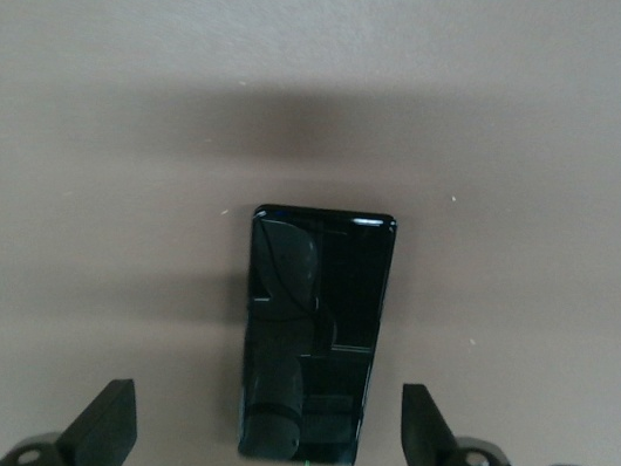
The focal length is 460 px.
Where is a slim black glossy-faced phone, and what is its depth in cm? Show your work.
Location: (319, 261)
Endpoints: (246, 330), (375, 341)
Size in the image = sqrt((375 - 246)^2 + (341 - 330)^2) = 129 px
True size: about 6.9 cm
Depth = focal length * true size / size in the image = 460 * 6.9 / 129 = 24.6 cm
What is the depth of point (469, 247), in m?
0.235
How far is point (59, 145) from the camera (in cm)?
21.2
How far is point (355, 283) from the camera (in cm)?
23.1
